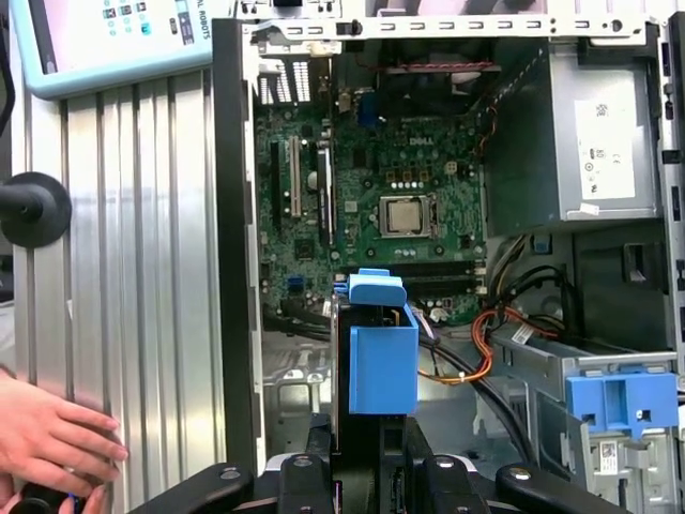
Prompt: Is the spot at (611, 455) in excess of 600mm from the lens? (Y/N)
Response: N.

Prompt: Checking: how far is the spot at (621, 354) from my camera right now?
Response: About 314mm.

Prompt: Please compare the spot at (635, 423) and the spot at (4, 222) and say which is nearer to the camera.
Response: The spot at (635, 423).

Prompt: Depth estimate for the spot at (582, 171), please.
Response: About 326mm.

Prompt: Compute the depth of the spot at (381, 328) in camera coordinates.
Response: About 121mm.

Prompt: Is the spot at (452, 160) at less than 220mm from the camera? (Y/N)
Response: N.

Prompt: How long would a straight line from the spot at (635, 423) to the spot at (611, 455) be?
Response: About 30mm.

